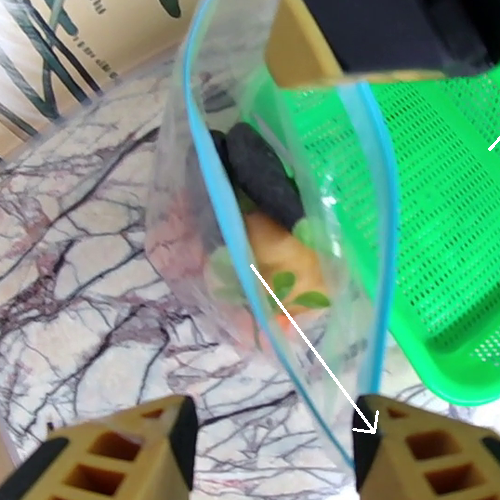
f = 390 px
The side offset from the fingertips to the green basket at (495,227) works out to 23.8 cm to the right.
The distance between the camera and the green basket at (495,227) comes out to 39.0 cm.
